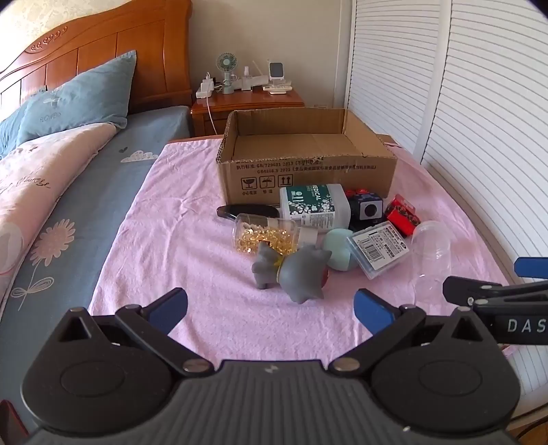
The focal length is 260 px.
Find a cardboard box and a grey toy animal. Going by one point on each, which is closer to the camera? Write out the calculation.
Cardboard box: at (273, 149), depth ~ 48.0 cm
Grey toy animal: at (297, 272), depth ~ 23.7 cm
Depths: 23.7 < 48.0
Closer to the camera: grey toy animal
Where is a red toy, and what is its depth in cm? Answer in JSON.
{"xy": [400, 212], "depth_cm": 30.5}
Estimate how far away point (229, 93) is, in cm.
108.5
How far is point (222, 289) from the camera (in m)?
0.27
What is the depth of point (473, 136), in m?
0.46
